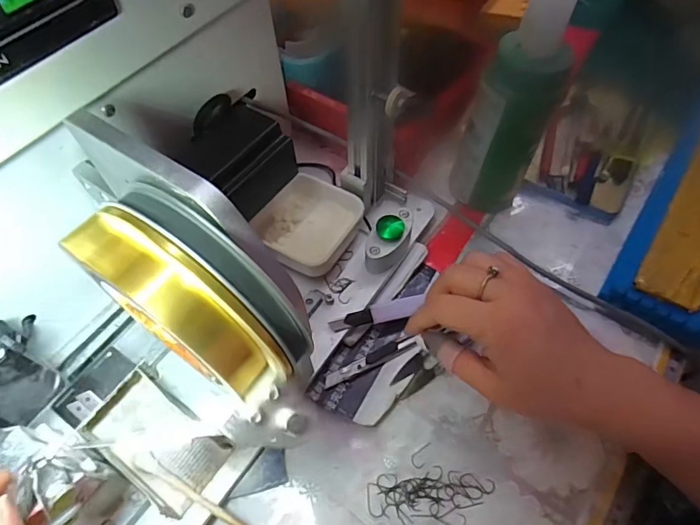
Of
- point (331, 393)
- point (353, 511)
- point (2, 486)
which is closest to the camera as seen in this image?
point (2, 486)

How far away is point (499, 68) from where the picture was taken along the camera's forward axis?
1.084 ft

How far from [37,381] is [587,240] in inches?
17.24

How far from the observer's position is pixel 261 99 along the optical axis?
39.5 cm

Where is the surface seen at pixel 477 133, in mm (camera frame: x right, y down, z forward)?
(106, -108, 375)

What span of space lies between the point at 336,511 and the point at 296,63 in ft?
1.226

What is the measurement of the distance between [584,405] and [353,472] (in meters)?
0.158

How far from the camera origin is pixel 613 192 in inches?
17.25

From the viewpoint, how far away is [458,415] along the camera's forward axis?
1.084 ft

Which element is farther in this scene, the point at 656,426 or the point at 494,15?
the point at 494,15

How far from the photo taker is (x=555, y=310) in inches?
10.89

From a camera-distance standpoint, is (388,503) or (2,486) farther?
(388,503)

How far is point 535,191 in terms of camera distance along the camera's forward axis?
44.3cm

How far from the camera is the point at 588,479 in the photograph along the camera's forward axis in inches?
12.03

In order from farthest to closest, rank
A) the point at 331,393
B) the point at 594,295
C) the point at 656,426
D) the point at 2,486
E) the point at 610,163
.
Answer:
the point at 610,163 > the point at 594,295 > the point at 331,393 > the point at 656,426 > the point at 2,486

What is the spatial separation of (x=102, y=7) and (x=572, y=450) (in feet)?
1.266

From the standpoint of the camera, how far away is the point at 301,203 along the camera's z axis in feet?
1.321

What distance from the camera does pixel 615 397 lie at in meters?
0.264

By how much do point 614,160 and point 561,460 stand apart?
0.297 meters

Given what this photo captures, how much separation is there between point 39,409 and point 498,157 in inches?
15.03

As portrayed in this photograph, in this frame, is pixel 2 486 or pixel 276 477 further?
pixel 276 477

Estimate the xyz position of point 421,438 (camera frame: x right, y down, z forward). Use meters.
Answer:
(0.052, 0.127, 0.323)

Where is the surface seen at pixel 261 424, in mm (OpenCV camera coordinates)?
(-42, 77, 212)
